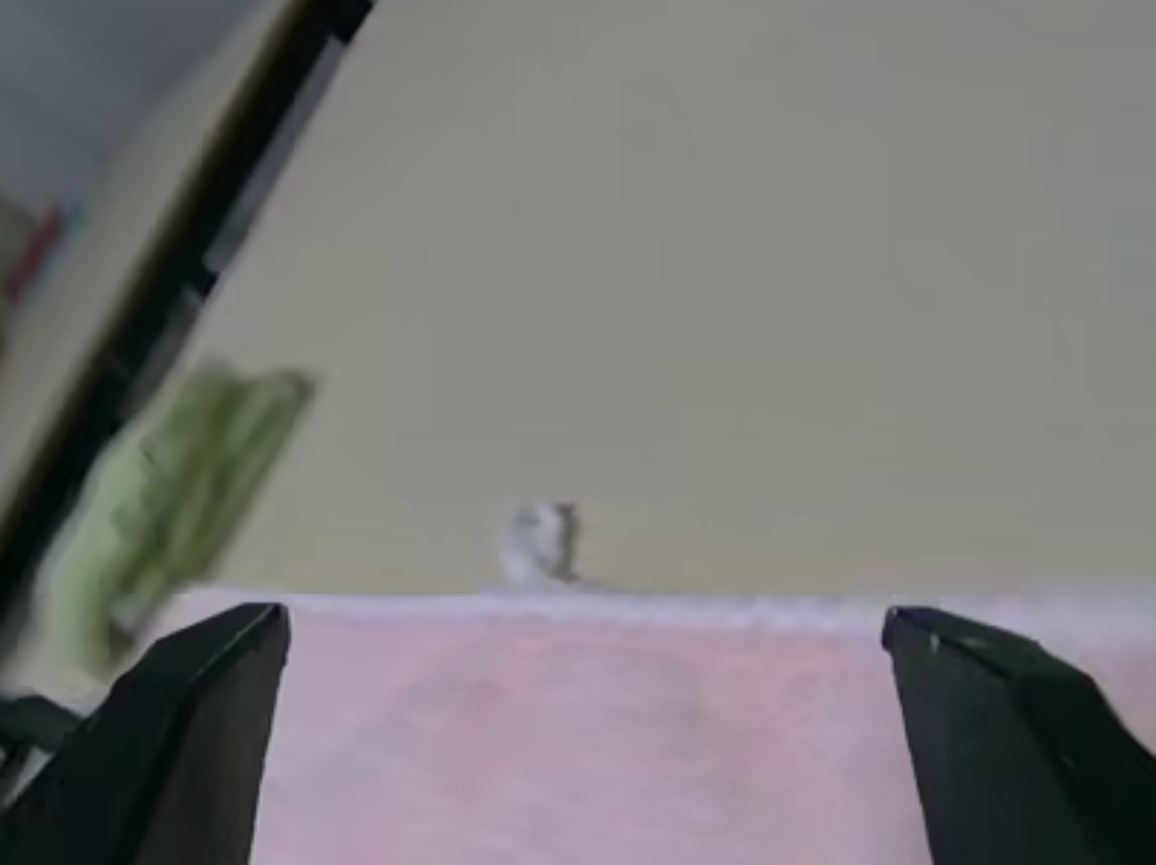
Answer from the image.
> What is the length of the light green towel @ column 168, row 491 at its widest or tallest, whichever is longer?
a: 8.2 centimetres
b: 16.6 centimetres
b
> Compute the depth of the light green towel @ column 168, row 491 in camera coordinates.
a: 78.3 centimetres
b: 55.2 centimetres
b
